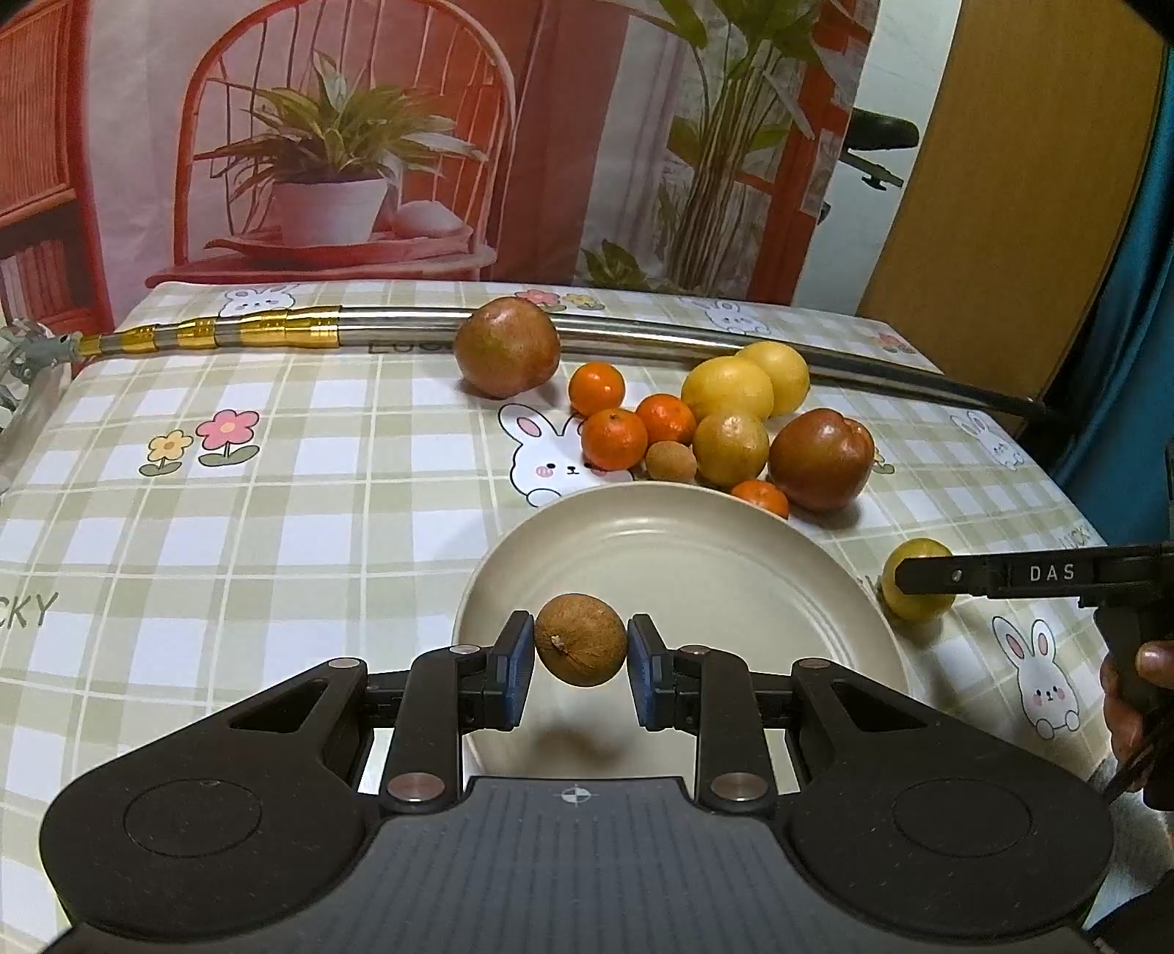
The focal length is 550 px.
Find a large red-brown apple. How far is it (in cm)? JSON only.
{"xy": [822, 459], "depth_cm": 29.5}
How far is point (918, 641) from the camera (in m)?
0.260
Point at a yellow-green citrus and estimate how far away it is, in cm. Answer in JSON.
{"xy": [731, 450], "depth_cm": 30.2}
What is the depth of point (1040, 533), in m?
0.364
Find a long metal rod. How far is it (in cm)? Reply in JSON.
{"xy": [661, 338], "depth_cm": 41.1}
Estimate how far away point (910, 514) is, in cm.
34.4
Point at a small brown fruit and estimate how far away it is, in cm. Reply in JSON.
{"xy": [670, 463], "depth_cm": 30.4}
